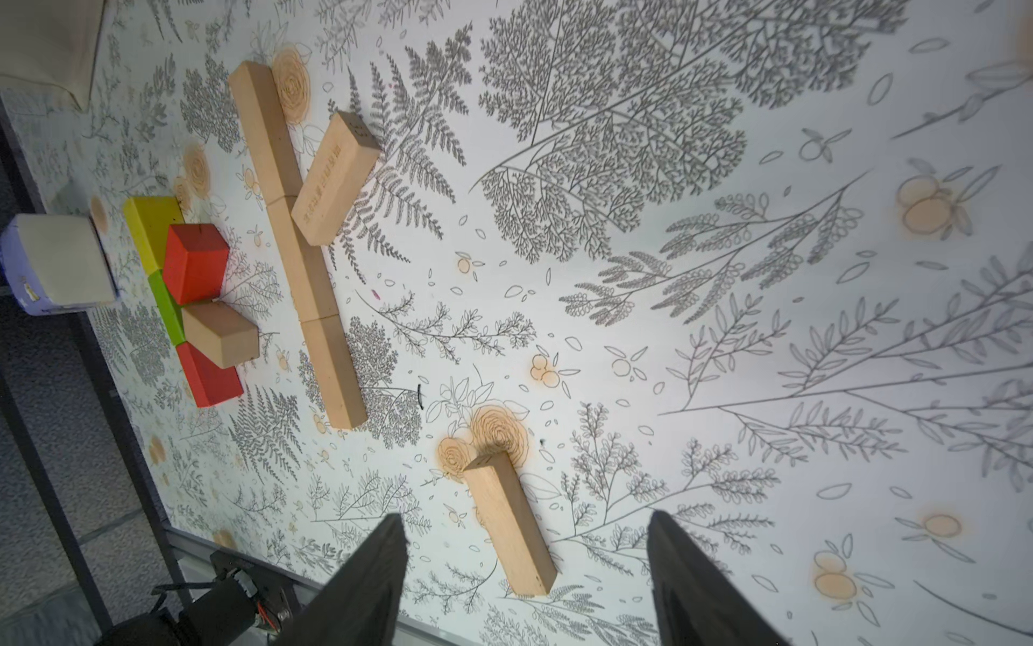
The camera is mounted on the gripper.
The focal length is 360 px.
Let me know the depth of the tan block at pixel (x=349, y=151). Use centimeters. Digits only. 19.5
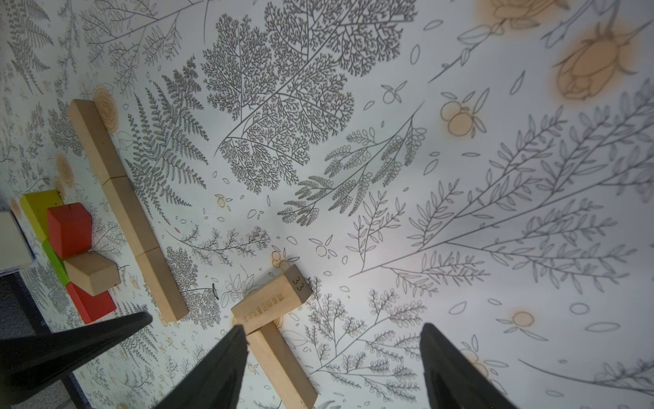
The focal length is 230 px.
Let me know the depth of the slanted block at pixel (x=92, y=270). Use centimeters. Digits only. 28.5
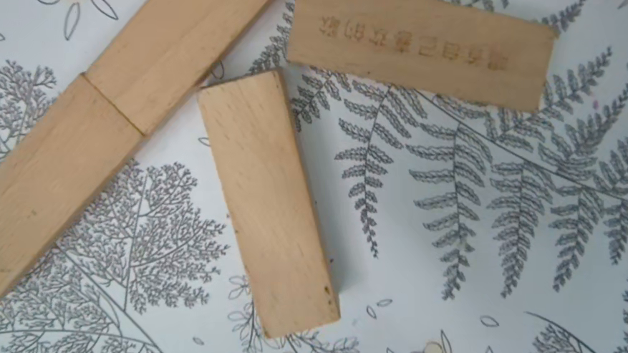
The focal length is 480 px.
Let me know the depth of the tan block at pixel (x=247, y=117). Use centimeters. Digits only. 14.0
